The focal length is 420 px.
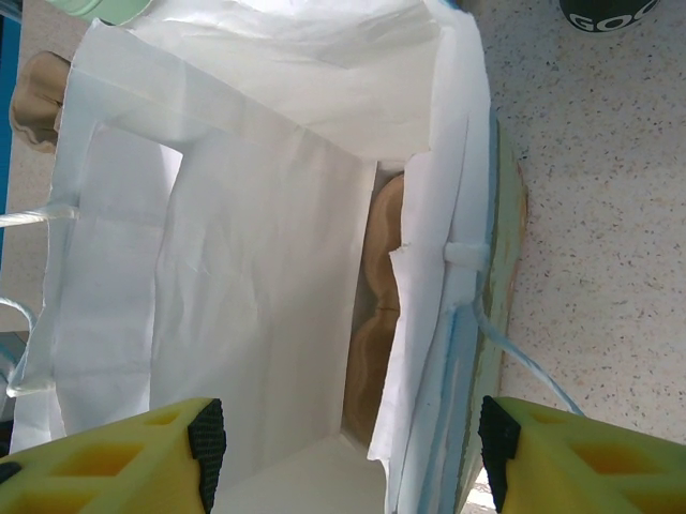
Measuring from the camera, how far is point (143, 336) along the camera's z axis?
186mm

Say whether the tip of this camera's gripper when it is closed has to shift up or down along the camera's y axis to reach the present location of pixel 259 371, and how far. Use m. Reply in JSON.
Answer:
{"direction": "down", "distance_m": 0.032}

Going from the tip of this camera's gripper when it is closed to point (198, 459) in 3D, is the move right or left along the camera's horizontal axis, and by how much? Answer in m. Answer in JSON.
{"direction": "left", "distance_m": 0.030}

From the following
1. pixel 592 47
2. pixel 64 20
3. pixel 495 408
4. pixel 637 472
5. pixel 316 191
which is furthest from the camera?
pixel 64 20

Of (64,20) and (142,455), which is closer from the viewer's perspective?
(142,455)

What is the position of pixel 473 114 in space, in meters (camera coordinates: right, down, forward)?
(0.029, -0.033, 0.093)

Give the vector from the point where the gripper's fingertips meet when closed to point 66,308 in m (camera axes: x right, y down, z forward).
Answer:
(-0.106, -0.017, 0.064)

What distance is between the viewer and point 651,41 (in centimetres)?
28.7

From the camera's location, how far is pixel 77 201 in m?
0.15

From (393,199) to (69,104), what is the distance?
22.2 cm

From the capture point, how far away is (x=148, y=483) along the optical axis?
0.06 m

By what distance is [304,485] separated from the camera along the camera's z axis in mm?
293

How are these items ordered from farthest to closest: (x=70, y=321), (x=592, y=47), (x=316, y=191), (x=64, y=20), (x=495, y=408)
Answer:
(x=64, y=20) > (x=592, y=47) > (x=316, y=191) > (x=70, y=321) > (x=495, y=408)

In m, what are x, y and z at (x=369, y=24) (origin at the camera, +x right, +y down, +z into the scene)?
(0.007, -0.067, 0.118)

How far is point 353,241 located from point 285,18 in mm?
205

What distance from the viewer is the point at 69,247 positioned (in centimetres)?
15.5

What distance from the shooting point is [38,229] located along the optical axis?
638 millimetres

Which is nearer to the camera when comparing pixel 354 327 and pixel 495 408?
pixel 495 408

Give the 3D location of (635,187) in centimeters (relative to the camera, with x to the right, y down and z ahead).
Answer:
(20.0, -5.1, 28.6)

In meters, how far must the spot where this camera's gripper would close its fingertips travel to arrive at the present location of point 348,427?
0.27

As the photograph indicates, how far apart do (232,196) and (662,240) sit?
278 millimetres

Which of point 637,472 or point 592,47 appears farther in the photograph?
point 592,47

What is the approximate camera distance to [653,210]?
0.922 ft

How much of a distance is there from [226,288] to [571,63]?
29.6 cm

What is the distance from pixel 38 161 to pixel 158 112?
24.94 inches

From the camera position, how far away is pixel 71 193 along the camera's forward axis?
5.99 inches
